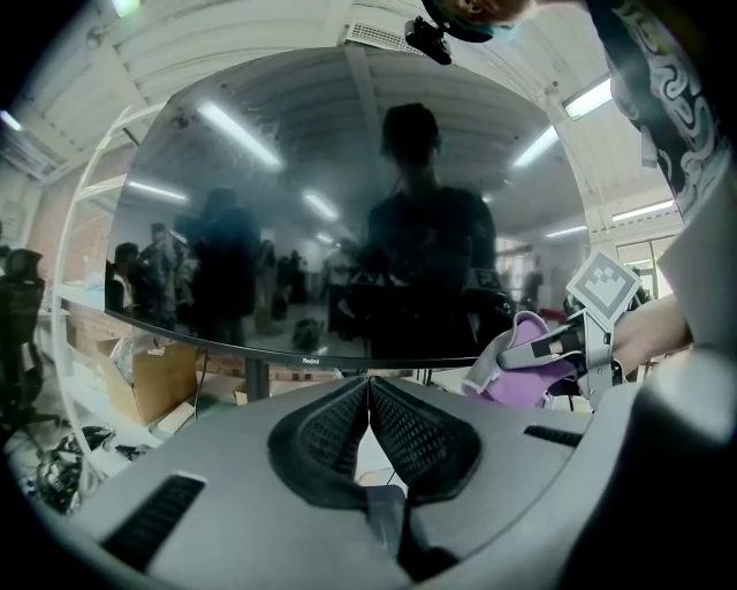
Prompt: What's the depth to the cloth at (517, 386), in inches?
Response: Estimated at 6.2 in.

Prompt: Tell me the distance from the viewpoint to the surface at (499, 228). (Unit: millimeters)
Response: 246 mm from the camera.

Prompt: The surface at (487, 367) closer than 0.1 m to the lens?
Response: No.

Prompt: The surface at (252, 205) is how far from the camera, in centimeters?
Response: The camera is 22.2 cm from the surface at (252, 205).

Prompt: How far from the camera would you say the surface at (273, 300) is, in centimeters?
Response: About 22.7 cm.

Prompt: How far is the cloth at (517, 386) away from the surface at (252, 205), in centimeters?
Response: The distance is about 44.4 cm.

